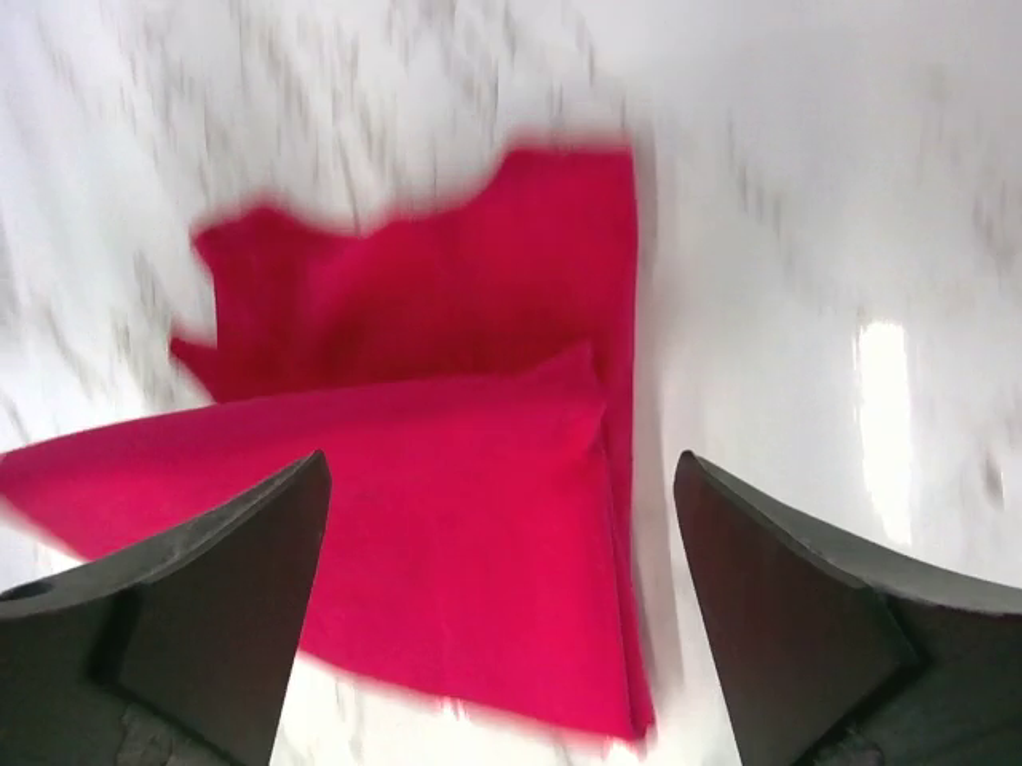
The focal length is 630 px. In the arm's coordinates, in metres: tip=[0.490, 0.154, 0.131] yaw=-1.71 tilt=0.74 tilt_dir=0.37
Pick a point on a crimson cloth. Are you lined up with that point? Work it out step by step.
Crimson cloth: at (487, 286)
Where the gripper would land if lowered straight down: (618, 375)
Gap right in the picture ≈ -0.055 m
Gap up in the picture ≈ 0.034 m
Picture right, in the arm's axes = (cos(yaw), sin(yaw)) = (cos(-1.71), sin(-1.71)) = (-0.139, -0.990)
Picture up, in the arm's axes = (-sin(yaw), cos(yaw)) = (0.990, -0.139)
Move = gap right · picture right + gap up · picture up = -0.055 · (-0.139, -0.990) + 0.034 · (0.990, -0.139) = (0.041, 0.050) m
Target = tip + move = (0.490, 0.154) + (0.041, 0.050) = (0.531, 0.204) m
Length of the move = √(0.041² + 0.050²) = 0.065 m
Lined up (within 0.02 m)? 0.065 ≥ 0.02, so no
